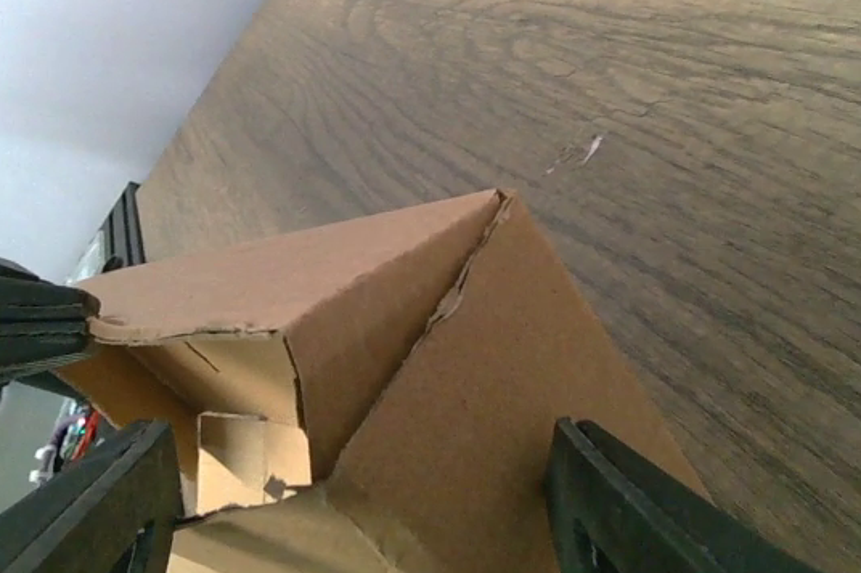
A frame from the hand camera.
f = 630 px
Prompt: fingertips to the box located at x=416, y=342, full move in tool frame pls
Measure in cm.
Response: 0.8 cm to the right, 1.9 cm up, 0.3 cm forward

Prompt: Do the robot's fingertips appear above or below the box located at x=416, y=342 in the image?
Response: below

